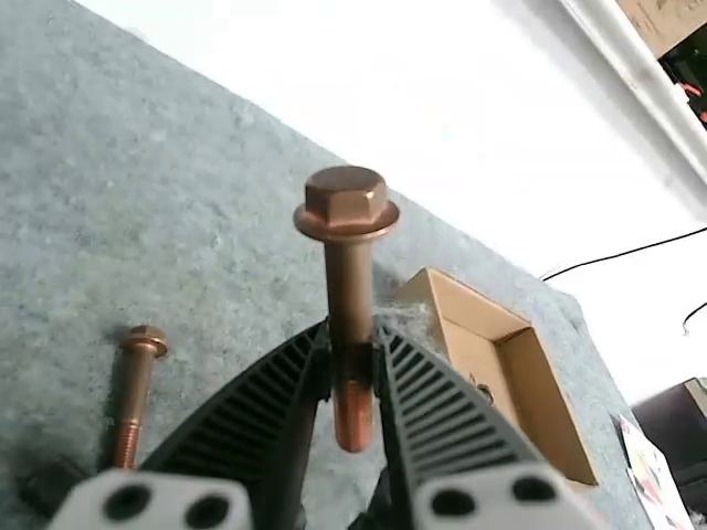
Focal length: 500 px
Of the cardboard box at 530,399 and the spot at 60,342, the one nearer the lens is the spot at 60,342.
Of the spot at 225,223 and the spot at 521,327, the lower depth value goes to the spot at 225,223.
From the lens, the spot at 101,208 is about 0.299 m away.
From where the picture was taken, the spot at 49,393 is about 0.211 m away.
